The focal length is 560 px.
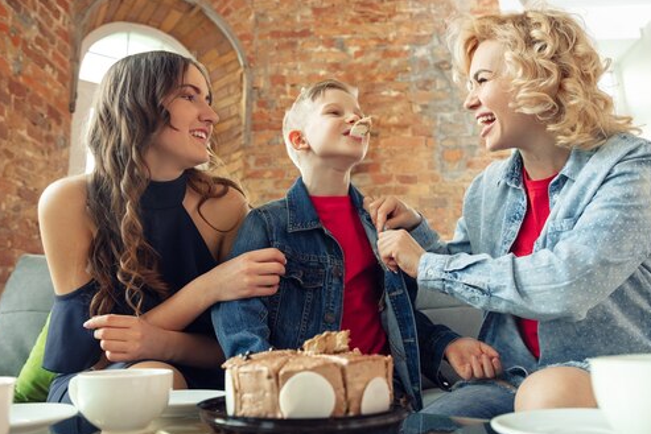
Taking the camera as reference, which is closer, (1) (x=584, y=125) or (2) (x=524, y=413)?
(2) (x=524, y=413)

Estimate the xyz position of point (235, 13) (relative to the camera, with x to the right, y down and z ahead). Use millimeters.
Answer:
(-630, -1428, 3906)

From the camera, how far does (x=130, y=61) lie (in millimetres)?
1605

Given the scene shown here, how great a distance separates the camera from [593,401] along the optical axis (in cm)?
95

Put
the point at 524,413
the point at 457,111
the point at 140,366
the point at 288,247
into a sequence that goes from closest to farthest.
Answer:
1. the point at 524,413
2. the point at 140,366
3. the point at 288,247
4. the point at 457,111

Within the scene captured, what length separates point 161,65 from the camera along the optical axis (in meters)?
1.57

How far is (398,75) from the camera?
3.86 metres

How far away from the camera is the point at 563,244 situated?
1067 millimetres

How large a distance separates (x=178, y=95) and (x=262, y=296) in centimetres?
66

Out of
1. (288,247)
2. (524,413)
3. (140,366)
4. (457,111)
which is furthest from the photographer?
(457,111)

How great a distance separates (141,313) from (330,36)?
2970 mm

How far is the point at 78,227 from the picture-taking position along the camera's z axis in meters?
1.42

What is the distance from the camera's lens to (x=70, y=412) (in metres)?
0.72

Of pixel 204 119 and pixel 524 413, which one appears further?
pixel 204 119

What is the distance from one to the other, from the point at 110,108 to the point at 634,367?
1.50 m

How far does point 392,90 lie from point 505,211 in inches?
101

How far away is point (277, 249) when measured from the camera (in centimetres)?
135

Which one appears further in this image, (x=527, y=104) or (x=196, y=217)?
(x=196, y=217)

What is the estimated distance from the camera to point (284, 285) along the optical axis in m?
1.41

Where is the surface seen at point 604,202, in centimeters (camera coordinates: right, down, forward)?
(55, -3, 110)

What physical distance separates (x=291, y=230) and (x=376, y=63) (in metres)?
2.68

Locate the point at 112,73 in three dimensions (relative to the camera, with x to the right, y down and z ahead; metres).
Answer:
(-0.62, -0.42, 1.62)

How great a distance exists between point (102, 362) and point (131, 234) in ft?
1.03
